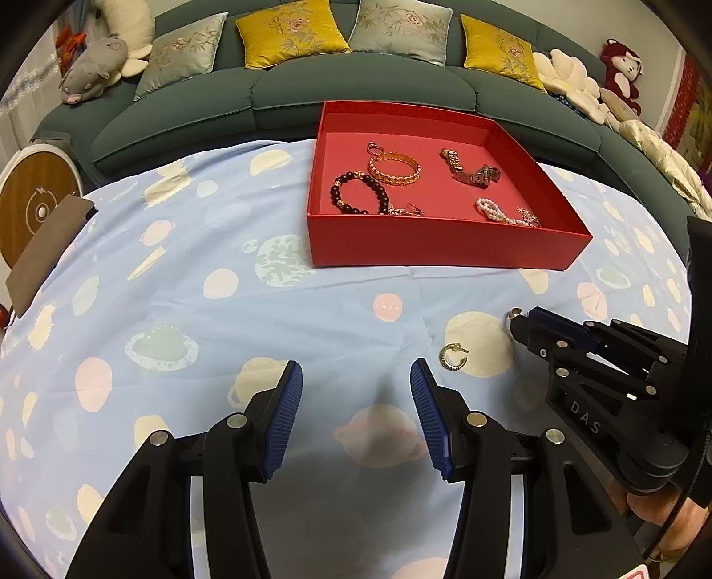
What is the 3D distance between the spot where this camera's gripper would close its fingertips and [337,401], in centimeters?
3.1

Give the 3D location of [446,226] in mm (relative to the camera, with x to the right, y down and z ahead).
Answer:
(57, -46, 165)

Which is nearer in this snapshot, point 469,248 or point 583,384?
point 583,384

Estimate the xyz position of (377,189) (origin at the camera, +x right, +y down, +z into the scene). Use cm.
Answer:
(1.9, -10.3, 24.3)

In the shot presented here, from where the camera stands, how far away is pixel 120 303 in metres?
0.166

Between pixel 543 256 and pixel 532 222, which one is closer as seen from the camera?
pixel 543 256

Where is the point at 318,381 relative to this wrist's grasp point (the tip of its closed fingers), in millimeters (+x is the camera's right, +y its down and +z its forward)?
(-22, 13, 24)

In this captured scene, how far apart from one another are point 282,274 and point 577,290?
0.263 metres

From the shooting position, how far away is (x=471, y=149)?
12.62 inches

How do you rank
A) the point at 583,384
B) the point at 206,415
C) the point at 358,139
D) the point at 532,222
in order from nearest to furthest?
the point at 583,384, the point at 206,415, the point at 532,222, the point at 358,139

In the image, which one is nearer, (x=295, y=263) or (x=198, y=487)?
(x=198, y=487)

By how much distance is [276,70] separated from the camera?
2.122 feet

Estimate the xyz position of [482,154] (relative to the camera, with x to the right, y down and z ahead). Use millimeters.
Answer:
(172, -199, 315)

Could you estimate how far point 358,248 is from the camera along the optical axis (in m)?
0.181

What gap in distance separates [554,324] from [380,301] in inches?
4.72

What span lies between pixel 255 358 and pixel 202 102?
2.825ft

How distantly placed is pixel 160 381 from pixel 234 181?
0.211 metres

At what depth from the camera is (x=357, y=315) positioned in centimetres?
17.9

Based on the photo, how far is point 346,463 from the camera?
0.129 metres

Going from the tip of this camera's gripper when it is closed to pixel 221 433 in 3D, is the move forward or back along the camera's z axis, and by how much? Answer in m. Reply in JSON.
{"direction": "back", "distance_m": 0.062}

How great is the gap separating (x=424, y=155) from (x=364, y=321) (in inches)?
9.31

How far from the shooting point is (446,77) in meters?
0.658

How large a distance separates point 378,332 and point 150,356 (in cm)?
16.3

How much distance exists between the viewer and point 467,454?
0.067 metres

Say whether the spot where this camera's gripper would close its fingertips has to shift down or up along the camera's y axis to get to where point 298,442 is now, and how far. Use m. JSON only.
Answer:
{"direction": "down", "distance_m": 0.043}

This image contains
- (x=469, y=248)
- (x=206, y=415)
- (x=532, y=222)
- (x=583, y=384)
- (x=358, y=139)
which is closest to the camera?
(x=583, y=384)

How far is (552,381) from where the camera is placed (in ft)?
0.348
